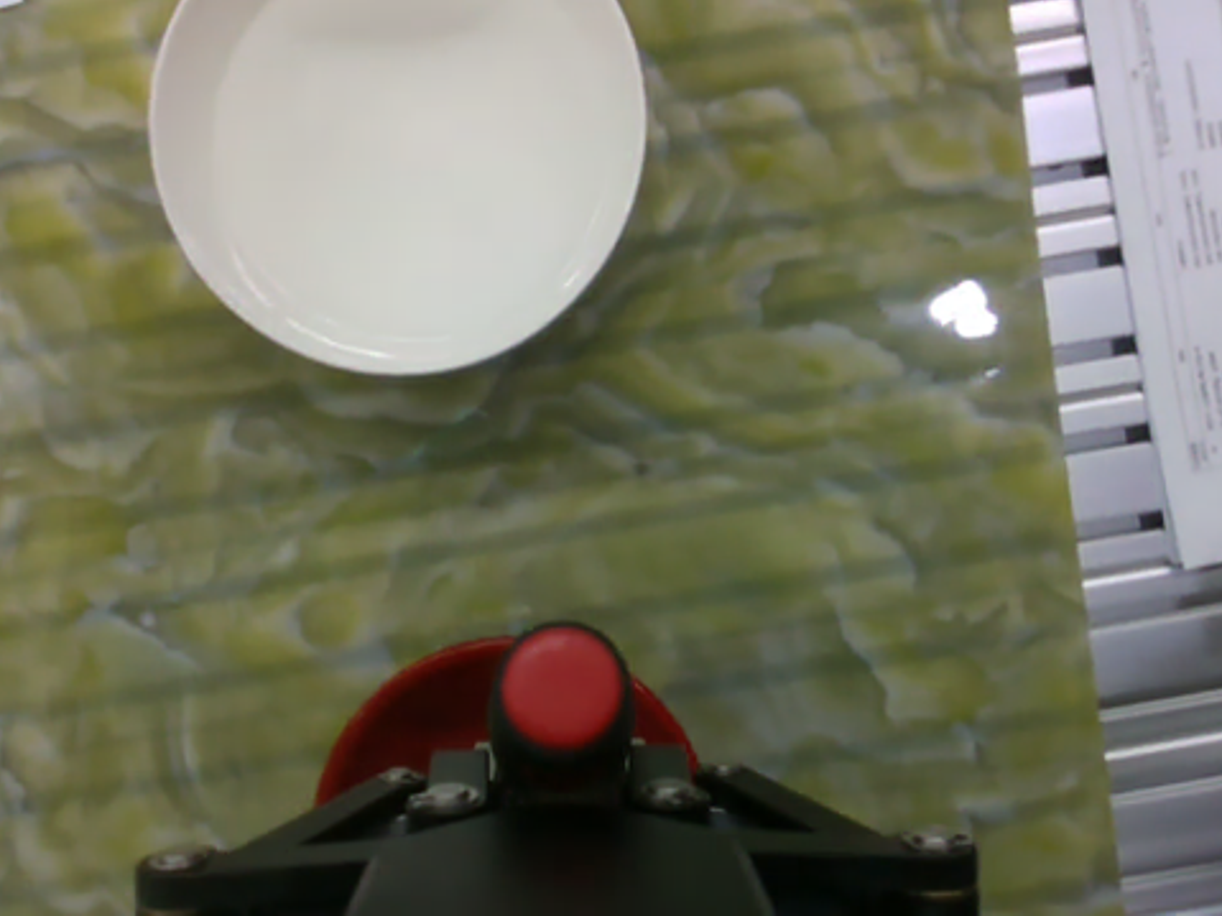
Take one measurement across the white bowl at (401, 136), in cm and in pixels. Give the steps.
Physical size ≈ 17.7 cm
Edge pixels: (159, 186), (636, 186)
Size in pixels = 636 - 159 = 477 px
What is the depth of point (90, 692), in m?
0.519
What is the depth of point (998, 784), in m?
0.527
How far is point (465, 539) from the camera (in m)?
0.518
